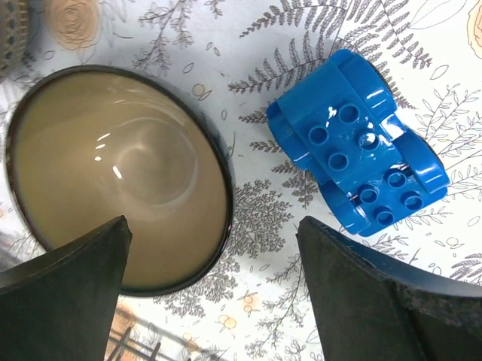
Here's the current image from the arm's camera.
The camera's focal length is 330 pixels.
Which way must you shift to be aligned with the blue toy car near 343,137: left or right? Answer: right
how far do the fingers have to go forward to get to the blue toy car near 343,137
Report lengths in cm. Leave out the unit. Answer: 3.2
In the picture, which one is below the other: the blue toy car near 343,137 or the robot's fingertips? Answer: the robot's fingertips
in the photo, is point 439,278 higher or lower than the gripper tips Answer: lower
